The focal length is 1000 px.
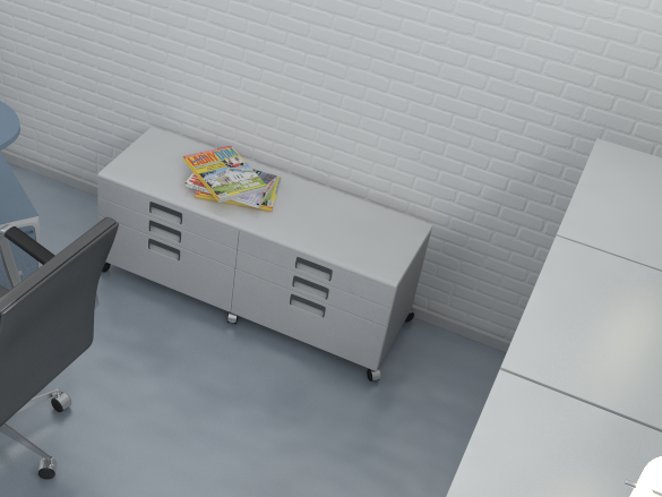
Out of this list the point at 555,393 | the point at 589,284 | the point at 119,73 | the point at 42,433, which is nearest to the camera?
the point at 555,393

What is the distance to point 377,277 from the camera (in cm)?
355

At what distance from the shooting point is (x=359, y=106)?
374cm

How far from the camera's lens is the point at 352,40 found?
3.60 m

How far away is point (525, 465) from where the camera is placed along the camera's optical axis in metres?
2.09

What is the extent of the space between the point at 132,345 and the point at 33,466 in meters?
0.66

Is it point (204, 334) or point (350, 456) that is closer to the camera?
point (350, 456)

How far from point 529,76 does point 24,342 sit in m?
1.86

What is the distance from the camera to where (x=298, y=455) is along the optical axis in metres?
3.49

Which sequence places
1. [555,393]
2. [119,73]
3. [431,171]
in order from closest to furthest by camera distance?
[555,393], [431,171], [119,73]

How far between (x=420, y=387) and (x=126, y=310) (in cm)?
118

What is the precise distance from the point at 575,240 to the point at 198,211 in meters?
1.51

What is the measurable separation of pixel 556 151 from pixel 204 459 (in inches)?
63.3

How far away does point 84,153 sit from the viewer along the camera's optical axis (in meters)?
4.42

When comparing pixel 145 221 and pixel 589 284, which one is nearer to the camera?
pixel 589 284

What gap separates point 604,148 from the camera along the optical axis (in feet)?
10.3

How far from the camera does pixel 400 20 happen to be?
349cm

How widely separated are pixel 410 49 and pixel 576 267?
122cm

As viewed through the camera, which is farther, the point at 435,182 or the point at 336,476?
the point at 435,182

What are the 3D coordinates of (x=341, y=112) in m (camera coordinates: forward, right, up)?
(3.79, 0.04, 0.51)

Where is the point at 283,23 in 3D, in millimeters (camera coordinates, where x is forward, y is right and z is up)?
(3672, -175, 826)

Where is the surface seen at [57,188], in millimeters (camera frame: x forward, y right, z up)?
(4490, -1249, 274)

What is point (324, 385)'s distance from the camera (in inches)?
149
